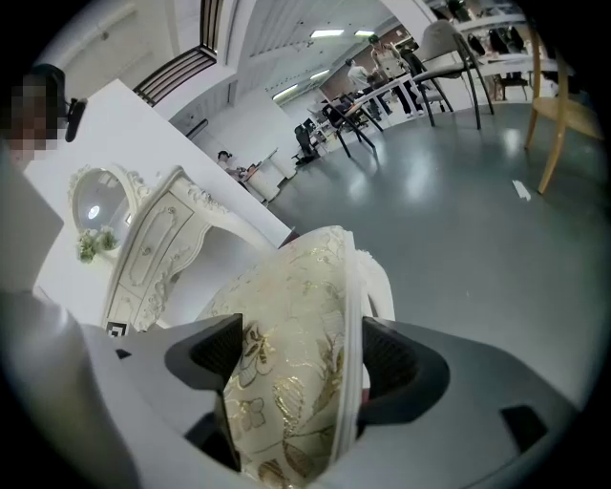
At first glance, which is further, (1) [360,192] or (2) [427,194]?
(1) [360,192]

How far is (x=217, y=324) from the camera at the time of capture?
63mm

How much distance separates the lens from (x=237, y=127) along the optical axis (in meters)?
2.477

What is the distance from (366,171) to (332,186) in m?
0.352

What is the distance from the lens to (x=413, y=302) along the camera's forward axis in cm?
39.0

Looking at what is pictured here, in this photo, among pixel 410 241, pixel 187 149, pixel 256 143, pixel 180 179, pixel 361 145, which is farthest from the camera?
pixel 256 143

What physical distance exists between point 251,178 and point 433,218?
3.007 metres

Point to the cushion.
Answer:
(286, 352)

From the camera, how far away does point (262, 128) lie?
2722 mm

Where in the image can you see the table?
(158,248)

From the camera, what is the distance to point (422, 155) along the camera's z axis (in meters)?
0.713

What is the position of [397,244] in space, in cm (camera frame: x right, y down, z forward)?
(40.1, -1.1, 55.4)

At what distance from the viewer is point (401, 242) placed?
21.61 inches

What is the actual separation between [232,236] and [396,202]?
3.244ft

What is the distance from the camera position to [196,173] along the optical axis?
2.195 ft

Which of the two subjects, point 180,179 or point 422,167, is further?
point 422,167

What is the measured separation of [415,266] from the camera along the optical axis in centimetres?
45.1

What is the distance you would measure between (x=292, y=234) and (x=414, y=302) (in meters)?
0.835

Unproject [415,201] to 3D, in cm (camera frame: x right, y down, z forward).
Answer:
(56.0, -22.7, 59.9)
